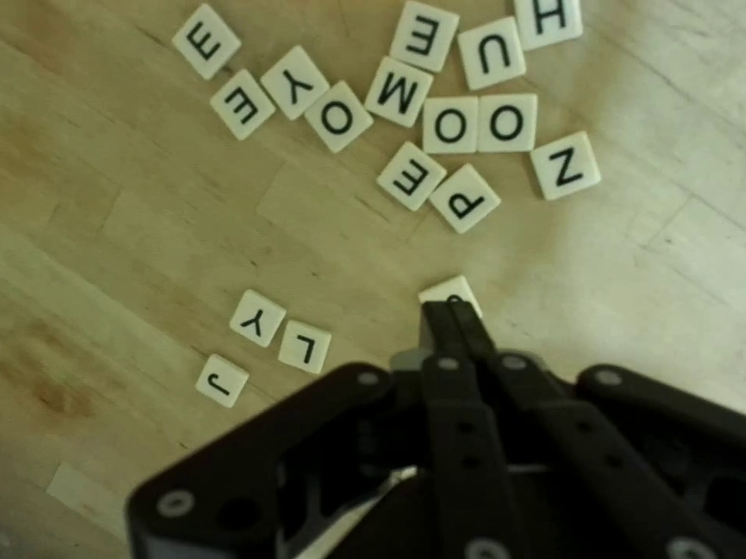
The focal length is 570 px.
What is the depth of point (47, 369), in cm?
26.5
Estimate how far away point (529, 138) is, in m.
0.193
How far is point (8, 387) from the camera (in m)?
0.273
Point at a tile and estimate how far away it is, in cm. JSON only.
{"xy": [563, 160], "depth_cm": 19.4}
